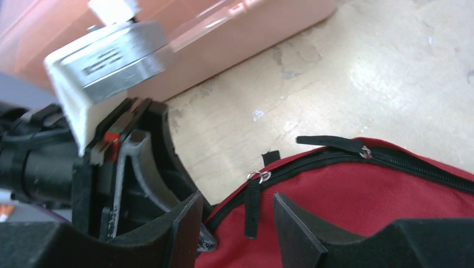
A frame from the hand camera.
How far left or right of the fingertips is the bag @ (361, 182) in m? Answer in a sentence. The left/right displacement of the bag relative to the tool tip is 0.086 m right.
